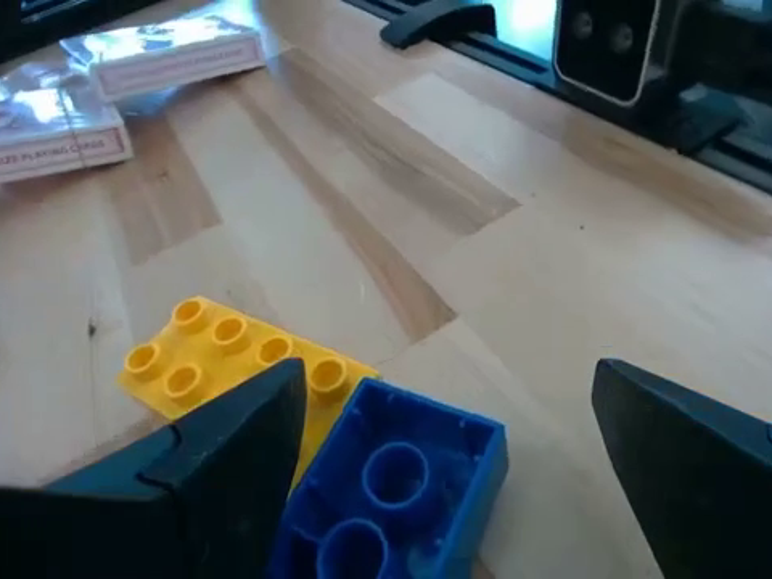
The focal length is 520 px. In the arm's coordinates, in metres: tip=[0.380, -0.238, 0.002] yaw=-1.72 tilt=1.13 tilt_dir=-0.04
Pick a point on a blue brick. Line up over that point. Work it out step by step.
Blue brick: at (394, 481)
Going straight down, the gripper lands at: (467, 415)
Offset right in the image ~ -0.014 m
Offset up in the image ~ -0.018 m
Image right, in the arm's axes = (cos(yaw), sin(yaw)) = (cos(-1.72), sin(-1.72)) = (-0.149, -0.989)
Image up, in the arm's axes = (-sin(yaw), cos(yaw)) = (0.989, -0.149)
Move = offset right * image right + offset up * image up = -0.014 * (-0.149, -0.989) + (-0.018) * (0.989, -0.149) = (-0.016, 0.017) m
New position = tip + move = (0.380, -0.238) + (-0.016, 0.017) = (0.364, -0.221) m
Length of the move = sqrt((-0.016)**2 + 0.017**2) = 0.023 m
Already lined up (within 0.02 m)? 0.023 >= 0.02, so no
